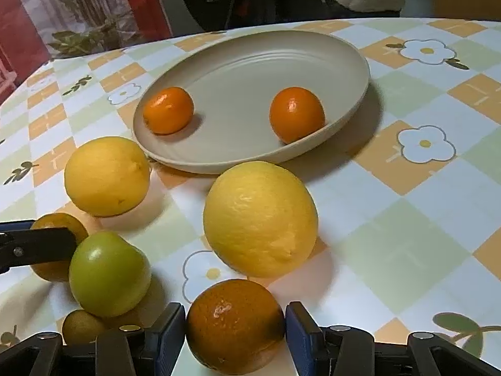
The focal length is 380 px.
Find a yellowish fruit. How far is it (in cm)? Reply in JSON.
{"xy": [259, 217], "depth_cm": 16.7}
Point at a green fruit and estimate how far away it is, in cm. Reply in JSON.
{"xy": [110, 275], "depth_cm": 18.7}
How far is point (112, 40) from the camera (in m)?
1.01
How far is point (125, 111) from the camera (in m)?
0.37
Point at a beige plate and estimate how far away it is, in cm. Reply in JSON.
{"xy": [231, 79], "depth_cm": 33.8}
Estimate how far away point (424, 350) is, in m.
0.08
